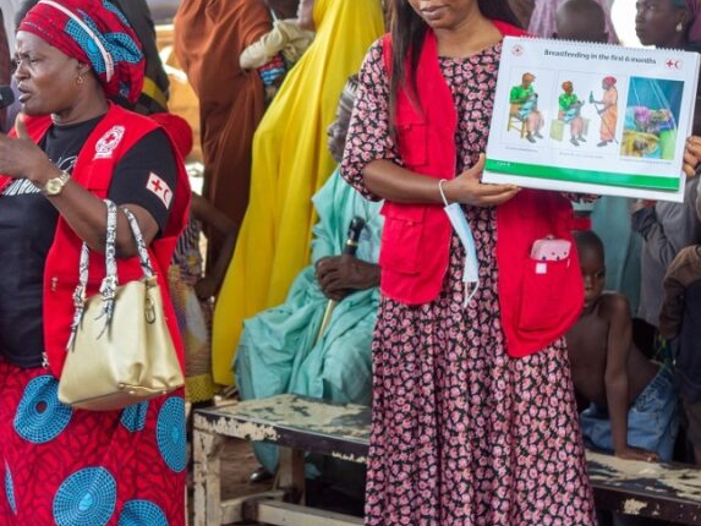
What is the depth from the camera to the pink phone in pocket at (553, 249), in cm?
447.7
